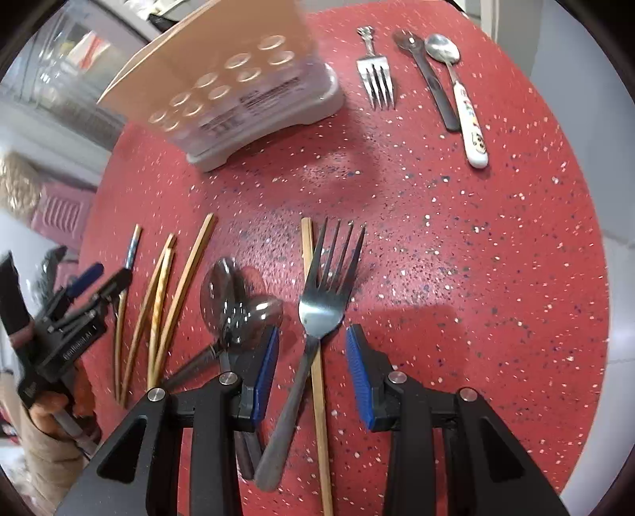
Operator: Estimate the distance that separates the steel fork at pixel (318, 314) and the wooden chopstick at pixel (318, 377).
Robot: roughly 3.7 cm
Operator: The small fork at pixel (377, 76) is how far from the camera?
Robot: roughly 14.4 cm
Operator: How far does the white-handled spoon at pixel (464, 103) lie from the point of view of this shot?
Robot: roughly 11.8 cm
